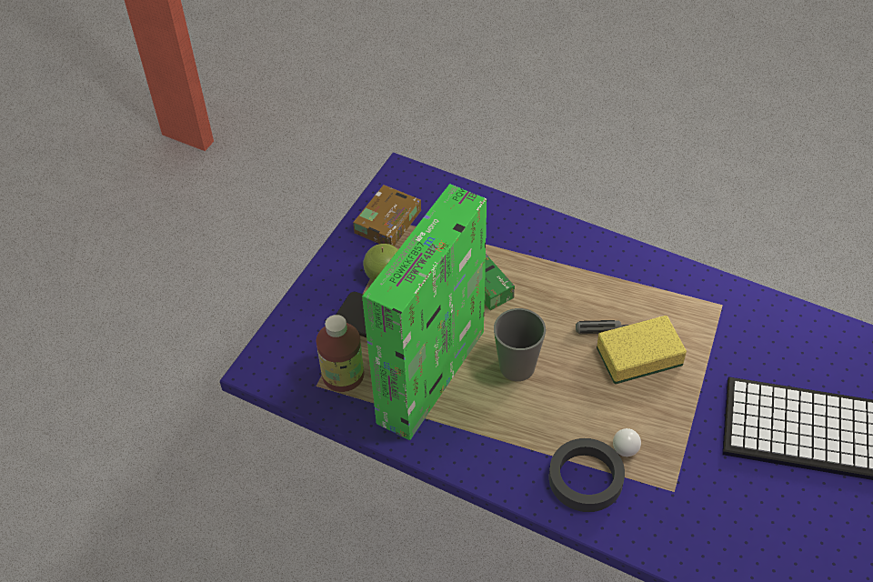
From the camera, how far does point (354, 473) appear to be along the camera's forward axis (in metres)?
2.556

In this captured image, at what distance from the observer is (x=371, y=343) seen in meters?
1.530

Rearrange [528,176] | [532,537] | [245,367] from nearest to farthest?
[245,367]
[532,537]
[528,176]

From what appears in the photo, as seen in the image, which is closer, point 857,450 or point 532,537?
point 857,450

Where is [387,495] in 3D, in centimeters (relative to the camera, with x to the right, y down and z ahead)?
(-10.6, 44.5, 252.1)

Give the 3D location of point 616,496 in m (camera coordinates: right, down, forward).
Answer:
(0.248, 0.285, 1.599)

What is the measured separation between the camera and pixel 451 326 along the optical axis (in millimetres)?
1637

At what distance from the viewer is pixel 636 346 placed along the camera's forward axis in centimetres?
172.6

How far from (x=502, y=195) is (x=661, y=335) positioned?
1.303ft

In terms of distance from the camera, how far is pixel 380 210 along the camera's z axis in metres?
1.918

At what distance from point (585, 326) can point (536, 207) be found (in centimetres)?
27.3

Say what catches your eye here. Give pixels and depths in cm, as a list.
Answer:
- ball (627, 442): 162.4 cm
- sponge (640, 349): 172.3 cm

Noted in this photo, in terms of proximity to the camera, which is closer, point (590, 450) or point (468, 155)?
point (590, 450)

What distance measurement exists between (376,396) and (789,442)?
1.937 ft

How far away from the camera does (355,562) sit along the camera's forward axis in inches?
95.44

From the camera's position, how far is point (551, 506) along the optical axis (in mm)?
1606

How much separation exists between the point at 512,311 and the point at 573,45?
6.311 feet

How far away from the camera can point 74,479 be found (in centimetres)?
255.9
